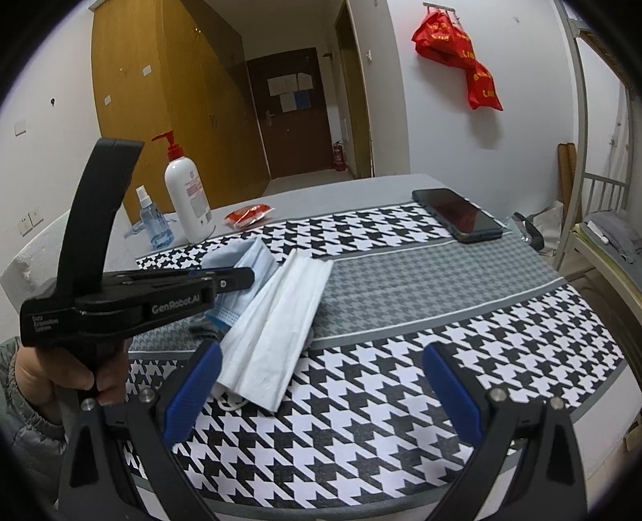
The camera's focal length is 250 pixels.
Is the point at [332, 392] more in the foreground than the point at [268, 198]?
yes

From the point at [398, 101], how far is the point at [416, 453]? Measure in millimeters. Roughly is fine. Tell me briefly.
About 1432 millimetres, straight-line.

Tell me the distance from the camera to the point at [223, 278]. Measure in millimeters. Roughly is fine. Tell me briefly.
Roughly 174 millimetres from the viewpoint.

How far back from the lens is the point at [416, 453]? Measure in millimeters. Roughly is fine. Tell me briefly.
Looks like 105 millimetres.

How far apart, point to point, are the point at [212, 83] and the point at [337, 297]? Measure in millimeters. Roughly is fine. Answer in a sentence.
That's roughly 2344 millimetres.

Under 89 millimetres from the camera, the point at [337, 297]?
no

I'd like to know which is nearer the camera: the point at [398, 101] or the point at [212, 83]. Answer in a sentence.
The nearer one is the point at [398, 101].

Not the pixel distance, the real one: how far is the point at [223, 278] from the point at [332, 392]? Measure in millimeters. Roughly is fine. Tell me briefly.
Best guess: 113 millimetres.

